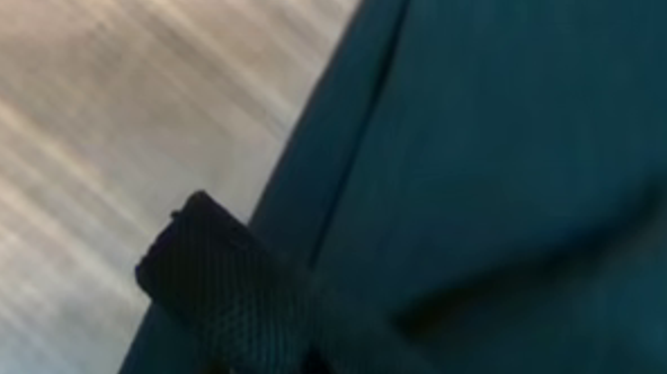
How far away from the viewer does the point at x=463, y=188 sit (centimetres)? No need to be exact. Spell it out.
seventeen centimetres

Camera-to-point at x=650, y=357 range (centimetres)? No need to be exact. Spell it out.
seventeen centimetres

The point at x=463, y=294 — depth (centimetres)? No need to be exact. Spell it out.
seventeen centimetres

need distance the point at x=492, y=255 to the point at x=219, y=75
Answer in centimetres. No need to be exact. Spell it out.
eight centimetres

From this vantage point, how far off is the point at x=219, y=75 (centimetres)? No need to be exact. Spell it out.
eighteen centimetres

What's the range from the camera to the point at x=492, y=255 (centimetres)? No need to be exact. Spell it out.
seventeen centimetres

